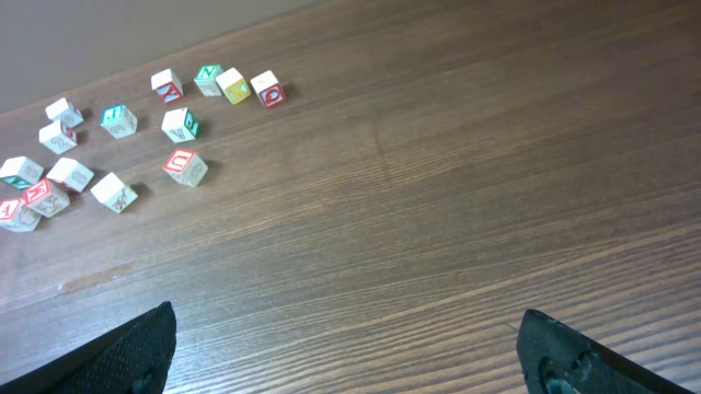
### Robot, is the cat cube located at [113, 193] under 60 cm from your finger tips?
yes

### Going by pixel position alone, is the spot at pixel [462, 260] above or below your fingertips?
above

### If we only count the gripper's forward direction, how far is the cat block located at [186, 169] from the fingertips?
approximately 30.3 cm

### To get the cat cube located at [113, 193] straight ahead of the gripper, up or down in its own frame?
down

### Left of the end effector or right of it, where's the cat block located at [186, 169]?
left

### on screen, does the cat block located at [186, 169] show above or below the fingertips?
above

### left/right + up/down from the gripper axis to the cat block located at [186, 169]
left: 18.3 cm, then down: 6.7 cm

